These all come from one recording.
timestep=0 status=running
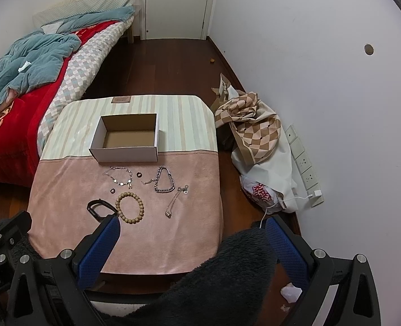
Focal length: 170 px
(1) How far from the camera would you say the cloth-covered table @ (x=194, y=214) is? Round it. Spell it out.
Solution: Forty-one centimetres
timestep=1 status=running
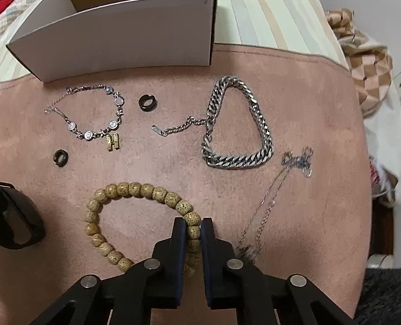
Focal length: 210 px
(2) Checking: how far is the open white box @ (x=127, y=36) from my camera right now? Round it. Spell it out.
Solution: Thirteen centimetres
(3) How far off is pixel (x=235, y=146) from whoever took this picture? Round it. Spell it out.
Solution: Fourteen centimetres
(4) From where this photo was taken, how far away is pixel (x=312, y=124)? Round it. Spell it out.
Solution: Fifteen centimetres
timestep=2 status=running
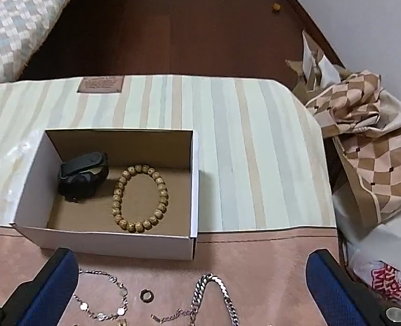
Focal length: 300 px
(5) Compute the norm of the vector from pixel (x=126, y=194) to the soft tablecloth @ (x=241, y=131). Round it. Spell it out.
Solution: Eighteen centimetres
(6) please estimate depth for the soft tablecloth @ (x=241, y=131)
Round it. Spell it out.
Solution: Forty centimetres
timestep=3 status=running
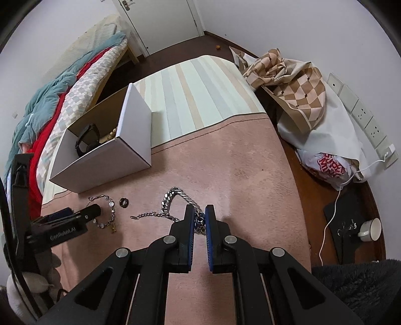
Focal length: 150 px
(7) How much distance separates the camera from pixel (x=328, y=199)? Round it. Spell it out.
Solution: Forty-six centimetres
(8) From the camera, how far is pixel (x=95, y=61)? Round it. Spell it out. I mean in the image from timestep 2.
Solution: One hundred twenty centimetres
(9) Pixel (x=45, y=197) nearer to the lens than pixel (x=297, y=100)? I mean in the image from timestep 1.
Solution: Yes
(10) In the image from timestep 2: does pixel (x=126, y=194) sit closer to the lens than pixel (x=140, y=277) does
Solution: No
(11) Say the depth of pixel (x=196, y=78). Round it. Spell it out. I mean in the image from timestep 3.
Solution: Twenty-six centimetres
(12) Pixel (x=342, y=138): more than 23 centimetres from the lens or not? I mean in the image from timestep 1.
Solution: No
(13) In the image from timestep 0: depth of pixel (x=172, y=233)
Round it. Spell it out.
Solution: Thirty-eight centimetres
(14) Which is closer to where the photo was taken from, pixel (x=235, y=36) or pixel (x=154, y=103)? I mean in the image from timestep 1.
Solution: Pixel (x=154, y=103)
